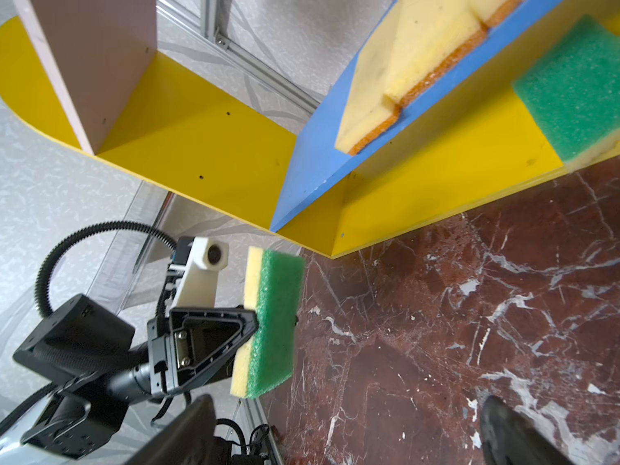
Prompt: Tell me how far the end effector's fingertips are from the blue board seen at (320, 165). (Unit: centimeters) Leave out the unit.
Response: 30.8

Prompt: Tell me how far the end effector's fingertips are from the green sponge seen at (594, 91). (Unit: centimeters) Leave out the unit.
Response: 27.6

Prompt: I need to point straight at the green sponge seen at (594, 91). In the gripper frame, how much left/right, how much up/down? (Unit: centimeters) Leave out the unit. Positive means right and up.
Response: 19.3, 9.3

